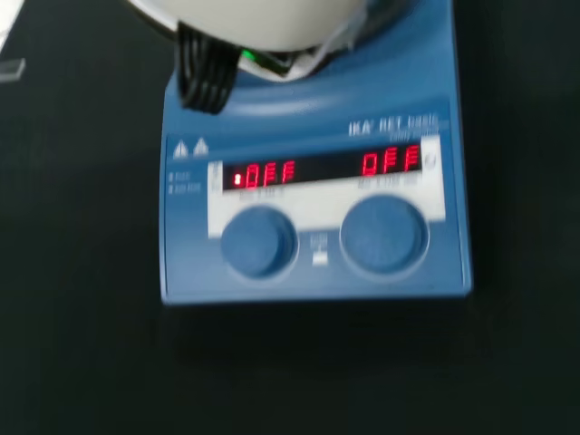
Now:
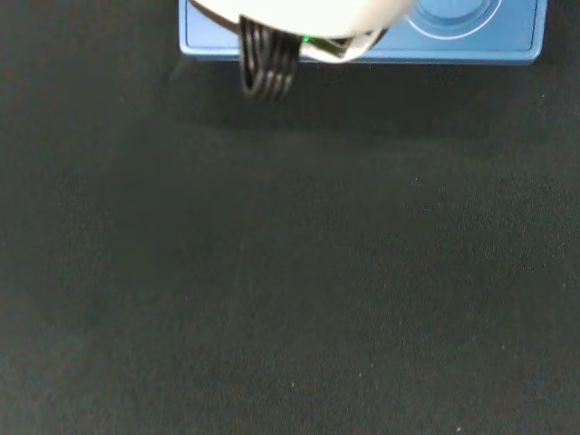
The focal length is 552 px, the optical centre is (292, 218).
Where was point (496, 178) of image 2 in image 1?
[459, 404]
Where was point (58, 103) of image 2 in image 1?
[61, 353]
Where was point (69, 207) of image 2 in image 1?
out of view
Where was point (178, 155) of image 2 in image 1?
[164, 397]
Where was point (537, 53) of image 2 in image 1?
[470, 287]
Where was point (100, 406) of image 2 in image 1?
out of view
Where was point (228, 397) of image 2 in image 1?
out of view
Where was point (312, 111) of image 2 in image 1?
[283, 344]
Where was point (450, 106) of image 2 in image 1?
[407, 333]
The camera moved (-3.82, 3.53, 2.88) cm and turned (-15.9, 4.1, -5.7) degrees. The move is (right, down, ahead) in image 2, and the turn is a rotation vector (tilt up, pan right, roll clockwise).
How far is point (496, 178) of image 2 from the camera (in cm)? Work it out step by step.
Match in image 1: (459, 404)
Lens distortion: small
Without the rotation = (459, 404) rotated by (15.9, -4.1, 5.7) degrees = (398, 255)
Parallax in x = 398 − 496 = -98 px
Pixels from centre = 398 − 292 = 106 px
Depth = (focal length × move right − pixels from centre × move ahead) ÷ parallax = (552 × (-3.82) − 106 × 2.88) ÷ (-98) = (-2108.64 − 305.28) ÷ (-98) = -2413.92 ÷ (-98) = 24.6 cm
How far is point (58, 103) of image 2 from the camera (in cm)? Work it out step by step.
Match in image 1: (61, 353)
Lens distortion: small
Without the rotation = (61, 353) rotated by (15.9, -4.1, 5.7) degrees = (14, 174)
Parallax in y = 174 − 103 = 71 px
Pixels from centre = 174 − 218 = -44 px
Depth = (focal length × move down − pixels from centre × move ahead) ÷ parallax = (552 × 3.53 − (-44) × 2.88) ÷ 71 = (1948.56 − (-126.72)) ÷ 71 = 2075.28 ÷ 71 = 29.2 cm
